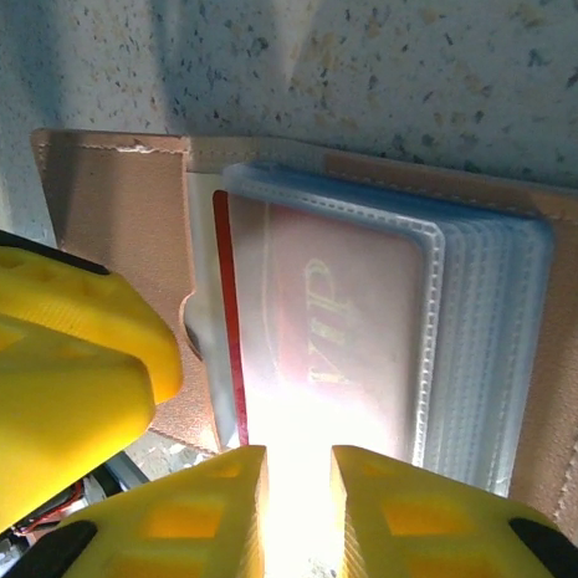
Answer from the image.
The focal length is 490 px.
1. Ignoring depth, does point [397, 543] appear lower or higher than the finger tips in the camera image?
lower
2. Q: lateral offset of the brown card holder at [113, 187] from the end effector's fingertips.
6.1 centimetres to the left
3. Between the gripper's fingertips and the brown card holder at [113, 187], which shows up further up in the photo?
the brown card holder at [113, 187]
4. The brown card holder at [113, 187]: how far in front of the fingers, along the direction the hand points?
9.1 centimetres
